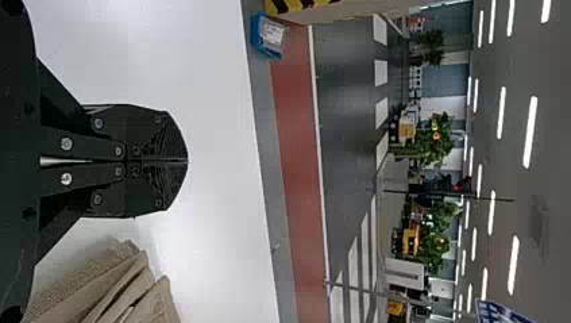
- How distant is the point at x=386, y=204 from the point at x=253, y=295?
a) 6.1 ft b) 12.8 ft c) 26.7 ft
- c
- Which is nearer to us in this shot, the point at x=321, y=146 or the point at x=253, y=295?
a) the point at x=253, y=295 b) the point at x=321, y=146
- a
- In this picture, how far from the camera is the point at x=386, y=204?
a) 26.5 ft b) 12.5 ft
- a
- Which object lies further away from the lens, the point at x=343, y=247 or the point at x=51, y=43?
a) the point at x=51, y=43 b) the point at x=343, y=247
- b
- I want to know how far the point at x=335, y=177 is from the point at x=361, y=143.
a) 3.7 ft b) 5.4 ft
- b
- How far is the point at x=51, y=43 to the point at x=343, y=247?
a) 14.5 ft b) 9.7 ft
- a
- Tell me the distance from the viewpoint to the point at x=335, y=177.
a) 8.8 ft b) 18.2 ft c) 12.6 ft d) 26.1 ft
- c
